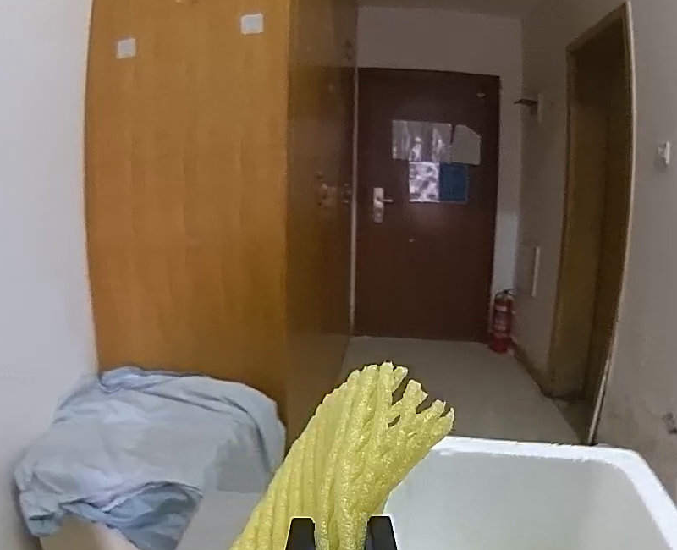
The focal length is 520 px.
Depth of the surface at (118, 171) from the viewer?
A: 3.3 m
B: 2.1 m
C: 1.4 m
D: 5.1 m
C
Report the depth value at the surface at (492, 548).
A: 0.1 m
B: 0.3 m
B
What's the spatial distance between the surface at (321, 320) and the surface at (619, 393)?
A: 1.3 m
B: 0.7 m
A
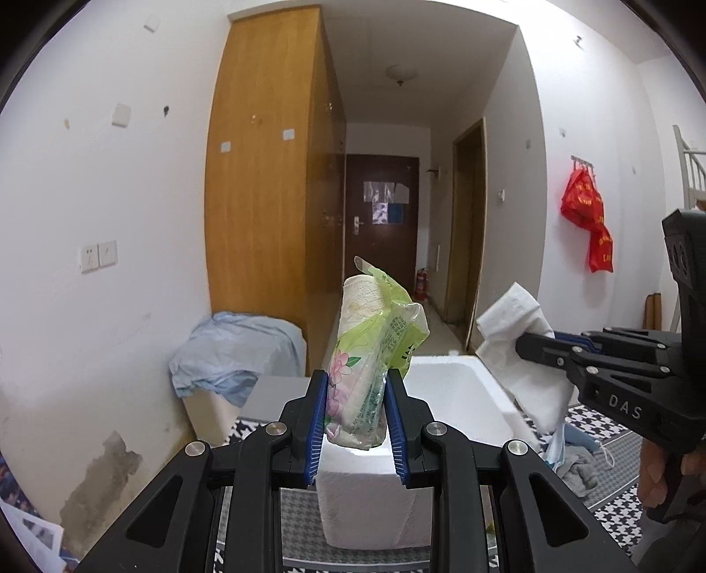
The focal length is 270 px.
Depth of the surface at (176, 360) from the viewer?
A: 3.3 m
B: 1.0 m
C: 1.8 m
B
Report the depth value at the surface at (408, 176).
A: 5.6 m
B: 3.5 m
B
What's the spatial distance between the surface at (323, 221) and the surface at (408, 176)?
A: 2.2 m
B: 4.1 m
A
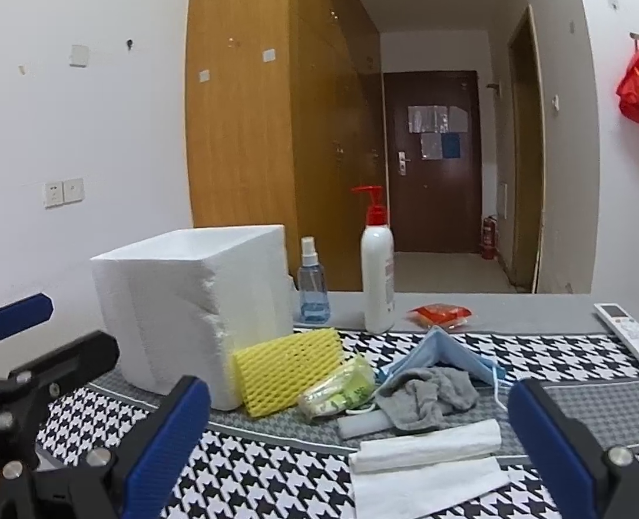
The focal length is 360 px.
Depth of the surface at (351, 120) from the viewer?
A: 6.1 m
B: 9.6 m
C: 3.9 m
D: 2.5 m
D
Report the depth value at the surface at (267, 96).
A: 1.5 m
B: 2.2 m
A
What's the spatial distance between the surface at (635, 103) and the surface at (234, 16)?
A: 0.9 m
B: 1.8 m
B
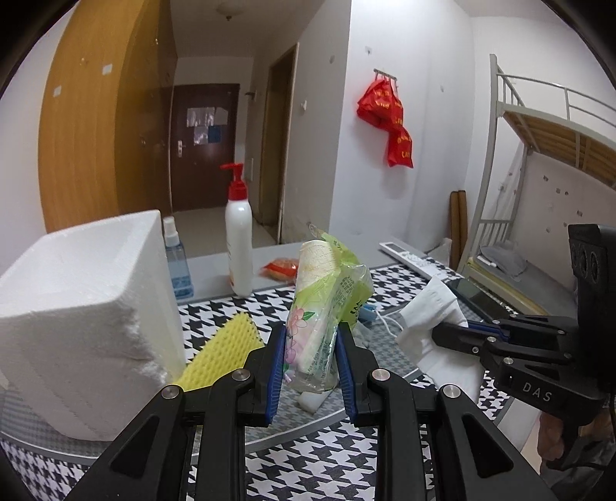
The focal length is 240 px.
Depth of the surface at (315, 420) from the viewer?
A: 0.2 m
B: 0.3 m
A
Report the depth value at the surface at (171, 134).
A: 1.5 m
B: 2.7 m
B
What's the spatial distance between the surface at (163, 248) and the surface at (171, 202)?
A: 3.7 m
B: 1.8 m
A
